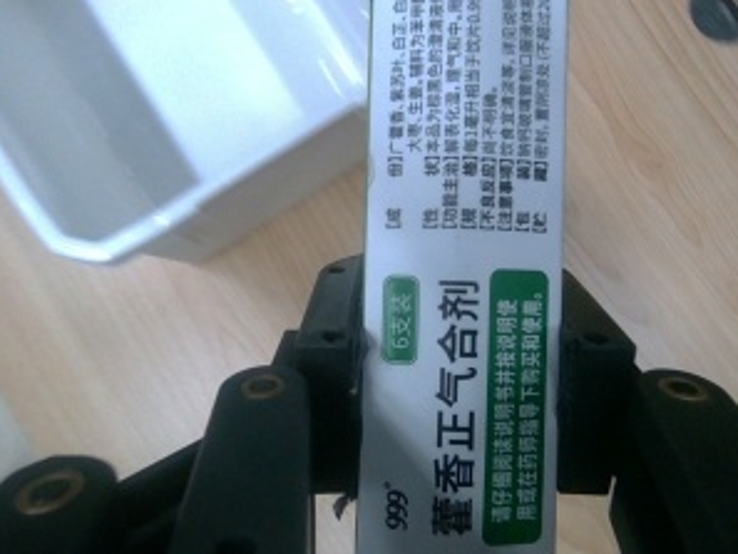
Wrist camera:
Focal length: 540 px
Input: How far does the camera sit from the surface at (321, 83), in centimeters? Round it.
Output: I'd say 34 cm.
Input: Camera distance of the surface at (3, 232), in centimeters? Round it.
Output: Maybe 32 cm.
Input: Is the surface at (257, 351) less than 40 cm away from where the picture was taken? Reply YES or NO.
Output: YES.
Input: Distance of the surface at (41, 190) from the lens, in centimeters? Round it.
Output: It's about 21 cm away.
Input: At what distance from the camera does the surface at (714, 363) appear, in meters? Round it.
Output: 0.33 m or so.
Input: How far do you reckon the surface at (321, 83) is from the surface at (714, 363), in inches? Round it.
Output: Somewhere around 12 in.
